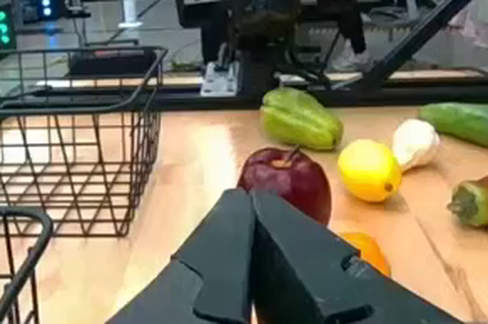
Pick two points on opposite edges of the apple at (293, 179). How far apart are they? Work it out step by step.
Real span ≈ 6.3 cm
Edge pixels: (248, 159), (329, 195)
Apparent span = √((329 - 248)² + (195 - 159)²) = 89 px
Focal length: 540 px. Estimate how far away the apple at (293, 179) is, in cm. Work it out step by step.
Depth = focal length · real span / apparent span = 540 · 6.3 / 89 = 38.2 cm
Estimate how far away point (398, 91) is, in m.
0.749
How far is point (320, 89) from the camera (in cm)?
76.7
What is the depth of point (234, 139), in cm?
65.5
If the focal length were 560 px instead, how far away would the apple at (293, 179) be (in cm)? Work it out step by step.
Depth = focal length · real span / apparent span = 560 · 6.3 / 89 = 39.6 cm
